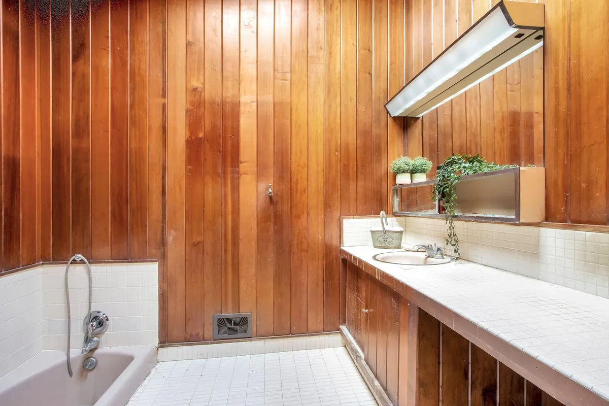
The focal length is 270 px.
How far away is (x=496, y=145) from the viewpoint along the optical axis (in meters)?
1.37

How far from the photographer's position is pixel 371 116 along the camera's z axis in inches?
86.9

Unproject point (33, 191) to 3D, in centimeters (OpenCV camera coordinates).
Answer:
(-176, -8, 178)

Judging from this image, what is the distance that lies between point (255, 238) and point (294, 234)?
301 millimetres

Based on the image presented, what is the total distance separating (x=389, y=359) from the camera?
136 centimetres

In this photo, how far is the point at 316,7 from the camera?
2113mm

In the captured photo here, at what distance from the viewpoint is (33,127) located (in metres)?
1.78

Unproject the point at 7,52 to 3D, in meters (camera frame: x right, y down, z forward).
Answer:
(-1.74, -0.88, 1.60)

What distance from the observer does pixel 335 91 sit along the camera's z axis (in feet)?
7.06

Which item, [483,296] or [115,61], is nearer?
[483,296]

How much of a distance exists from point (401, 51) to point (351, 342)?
90.0 inches

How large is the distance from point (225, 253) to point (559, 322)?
1808 mm

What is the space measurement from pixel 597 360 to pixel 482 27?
133cm

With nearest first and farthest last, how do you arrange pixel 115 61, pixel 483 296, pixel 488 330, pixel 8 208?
pixel 488 330, pixel 483 296, pixel 8 208, pixel 115 61

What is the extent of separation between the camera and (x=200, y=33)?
1983mm

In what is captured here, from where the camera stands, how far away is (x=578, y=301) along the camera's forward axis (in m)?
0.91

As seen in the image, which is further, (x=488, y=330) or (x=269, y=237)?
(x=269, y=237)

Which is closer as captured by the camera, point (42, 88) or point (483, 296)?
point (483, 296)

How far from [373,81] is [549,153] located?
1.40 meters

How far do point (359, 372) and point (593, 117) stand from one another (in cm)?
180

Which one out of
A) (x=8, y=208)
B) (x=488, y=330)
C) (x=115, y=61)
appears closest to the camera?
(x=488, y=330)

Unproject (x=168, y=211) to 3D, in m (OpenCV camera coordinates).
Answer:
(-0.97, 0.06, 1.96)

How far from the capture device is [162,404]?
154 centimetres
